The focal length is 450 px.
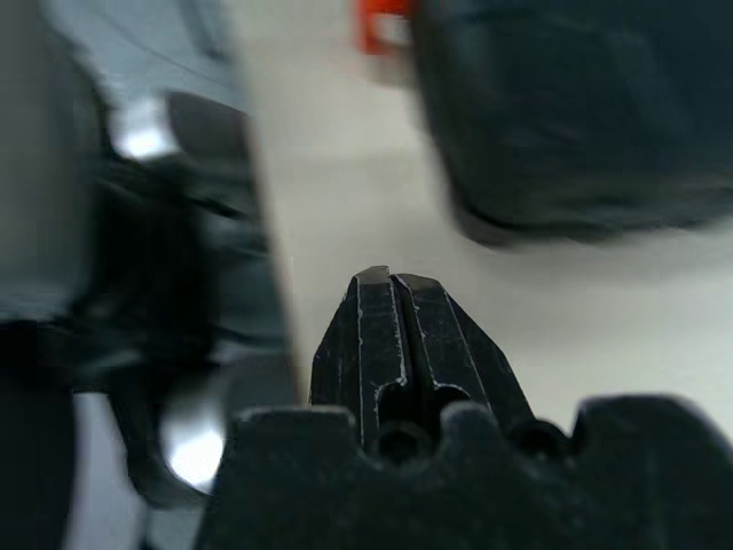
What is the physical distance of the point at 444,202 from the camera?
0.188m

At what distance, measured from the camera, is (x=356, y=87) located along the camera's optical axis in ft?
0.693

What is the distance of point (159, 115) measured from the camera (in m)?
0.372

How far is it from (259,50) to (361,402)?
0.210 meters

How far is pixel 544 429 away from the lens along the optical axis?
63mm

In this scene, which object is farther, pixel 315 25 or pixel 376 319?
pixel 315 25

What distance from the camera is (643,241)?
0.177m

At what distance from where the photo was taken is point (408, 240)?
183 millimetres

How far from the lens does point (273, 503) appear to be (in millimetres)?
50

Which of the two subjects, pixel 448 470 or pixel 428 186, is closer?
pixel 448 470

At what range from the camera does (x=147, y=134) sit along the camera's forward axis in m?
0.365

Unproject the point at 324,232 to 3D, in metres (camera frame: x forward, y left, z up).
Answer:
(0.187, 0.017, 0.016)

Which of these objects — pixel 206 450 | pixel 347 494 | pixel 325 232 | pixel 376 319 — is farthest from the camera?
pixel 206 450

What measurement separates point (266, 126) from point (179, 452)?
21.0cm

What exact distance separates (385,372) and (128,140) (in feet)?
1.226

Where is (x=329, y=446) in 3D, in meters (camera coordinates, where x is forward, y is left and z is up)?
(0.058, 0.005, -0.023)

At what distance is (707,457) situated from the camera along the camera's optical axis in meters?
0.054

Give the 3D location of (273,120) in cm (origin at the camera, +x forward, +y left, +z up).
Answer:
(20.7, 4.2, 6.8)

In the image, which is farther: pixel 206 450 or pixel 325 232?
pixel 206 450

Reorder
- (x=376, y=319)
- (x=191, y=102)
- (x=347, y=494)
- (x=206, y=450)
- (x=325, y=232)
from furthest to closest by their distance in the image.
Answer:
(x=191, y=102) > (x=206, y=450) > (x=325, y=232) > (x=376, y=319) > (x=347, y=494)

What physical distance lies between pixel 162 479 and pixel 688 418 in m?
0.306

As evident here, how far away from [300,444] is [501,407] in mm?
28

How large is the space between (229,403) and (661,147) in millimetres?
259
